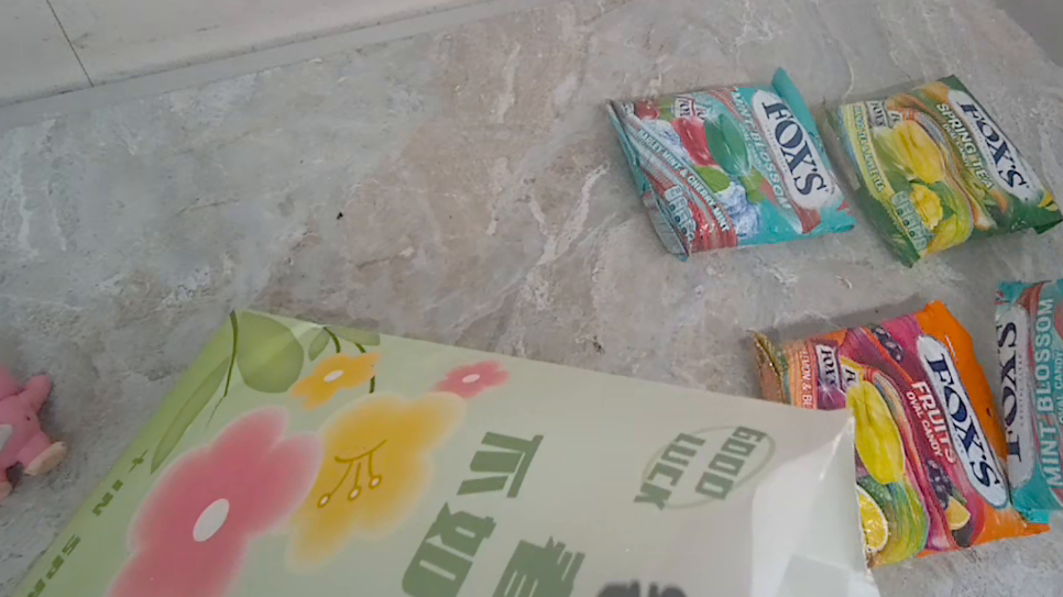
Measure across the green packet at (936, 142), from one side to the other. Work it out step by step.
Real size ~ 12.3 cm
Edge pixels: (922, 86), (962, 241)
Size in the image = sqrt((962 - 922)**2 + (241 - 86)**2) = 160 px
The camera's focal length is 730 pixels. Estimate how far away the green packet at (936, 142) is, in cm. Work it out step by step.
Distance = focal length * real size / size in the image = 730 * 12.3 / 160 = 56.1 cm
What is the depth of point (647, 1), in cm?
62.5
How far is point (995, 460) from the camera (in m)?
0.427
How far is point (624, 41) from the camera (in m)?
0.592
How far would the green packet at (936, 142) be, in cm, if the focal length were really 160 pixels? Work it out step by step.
Distance = focal length * real size / size in the image = 160 * 12.3 / 160 = 12.3 cm
